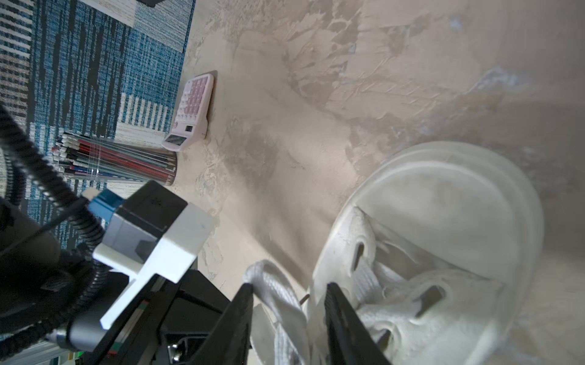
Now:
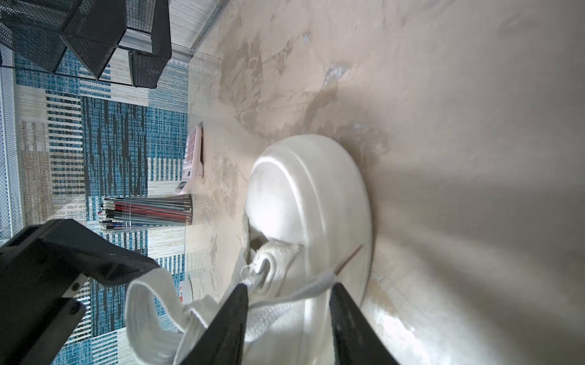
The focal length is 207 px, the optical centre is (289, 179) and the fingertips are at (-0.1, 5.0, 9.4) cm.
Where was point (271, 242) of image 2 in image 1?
[453, 273]
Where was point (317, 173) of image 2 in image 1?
[532, 206]
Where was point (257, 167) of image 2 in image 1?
[426, 171]
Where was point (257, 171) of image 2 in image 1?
[430, 178]
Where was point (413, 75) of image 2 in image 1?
out of view
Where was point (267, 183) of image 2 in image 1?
[460, 199]
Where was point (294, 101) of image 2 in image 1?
[413, 93]
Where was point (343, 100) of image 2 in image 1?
[509, 115]
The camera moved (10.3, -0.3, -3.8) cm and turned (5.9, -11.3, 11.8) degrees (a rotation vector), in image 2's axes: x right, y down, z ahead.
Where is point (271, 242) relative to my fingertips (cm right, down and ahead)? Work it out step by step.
Match in image 1: (453, 273)
Lens distortion: small
Corrected for the turn = (453, 273) rotated by (-5.9, 11.3, -11.8) degrees = (570, 274)
Shift in x = 570 - 271 = 299 px
Pixels from centre = 570 - 289 = 281 px
Depth = (focal length * move right - pixels from centre * move ahead) / shift = (207 * 10.3 - 281 * (-3.8)) / 299 = (2132.1 - (-1067.8)) / 299 = 3199.9 / 299 = 10.7 cm
Right of the camera ~ -0.9 cm
Down from the camera ~ 3.0 cm
From the fingertips = (right, down, depth) - fingertips = (-0.9, 3.0, 10.7) - (-0.1, 5.0, 9.4) = (-0.8, -2.0, 1.3) cm
Between the fingers? no
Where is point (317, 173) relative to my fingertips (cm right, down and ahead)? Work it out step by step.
Match in image 1: (532, 206)
Lens distortion: small
Corrected for the turn = (532, 206) rotated by (-5.9, 11.3, -11.8) degrees = (666, 167)
Shift in x = 666 - 317 = 349 px
Pixels from centre = 666 - 289 = 377 px
Depth = (focal length * move right - pixels from centre * move ahead) / shift = (207 * 10.3 - 377 * (-3.8)) / 349 = (2132.1 - (-1432.6)) / 349 = 3564.7 / 349 = 10.2 cm
Right of the camera = (x - centre x) * depth / focal length = (317 - 289) * 10.2 / 207 = 1.4 cm
Down from the camera = (y - centre y) * depth / focal length = (173 - 179) * 10.2 / 207 = -0.3 cm
From the fingertips = (right, down, depth) - fingertips = (1.4, -0.3, 10.2) - (-0.1, 5.0, 9.4) = (1.5, -5.3, 0.8) cm
Between the fingers? no
